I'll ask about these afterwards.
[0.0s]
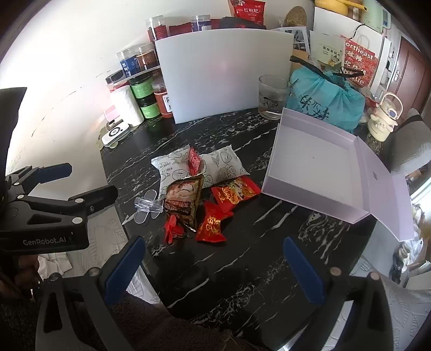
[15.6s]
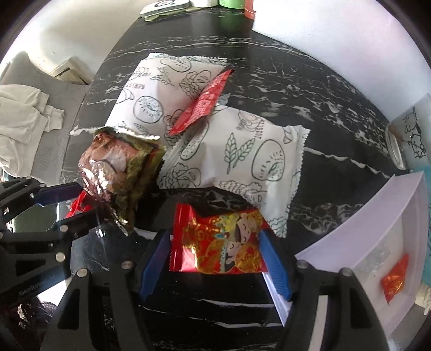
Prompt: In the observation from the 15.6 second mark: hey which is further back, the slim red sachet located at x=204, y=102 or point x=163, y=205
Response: point x=163, y=205

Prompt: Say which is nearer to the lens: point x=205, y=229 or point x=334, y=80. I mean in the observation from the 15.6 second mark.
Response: point x=205, y=229

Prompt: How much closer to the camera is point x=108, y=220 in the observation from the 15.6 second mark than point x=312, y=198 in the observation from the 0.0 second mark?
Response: 11.7 cm

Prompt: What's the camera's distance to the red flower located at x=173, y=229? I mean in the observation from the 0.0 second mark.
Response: 25.6 cm

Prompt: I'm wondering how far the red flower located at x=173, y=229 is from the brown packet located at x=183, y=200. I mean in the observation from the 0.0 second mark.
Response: 5.2 cm

